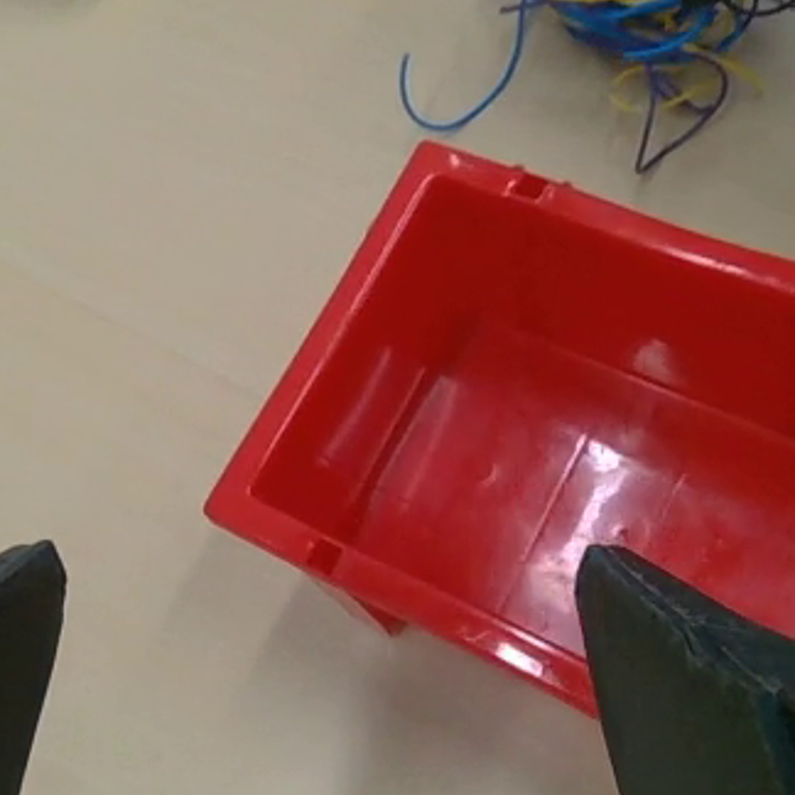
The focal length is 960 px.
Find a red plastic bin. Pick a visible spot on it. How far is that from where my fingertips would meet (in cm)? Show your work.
Where the fingertips would meet: pixel (317, 563), depth ≈ 14.9 cm
Red plastic bin: pixel (541, 371), depth ≈ 31.5 cm
Ahead = object depth - fingertip depth = 31.5 - 14.9 = 16.6 cm
Right of the fingertips ≈ 6.7 cm
Down from the fingertips ≈ -4.5 cm
Straight-line distance = √(ahead² + right² + down²) = √(16.6² + 6.7² + (-4.5)²) = 18.5 cm
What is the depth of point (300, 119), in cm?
37.4
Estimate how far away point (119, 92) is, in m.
0.398
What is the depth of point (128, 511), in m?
0.330
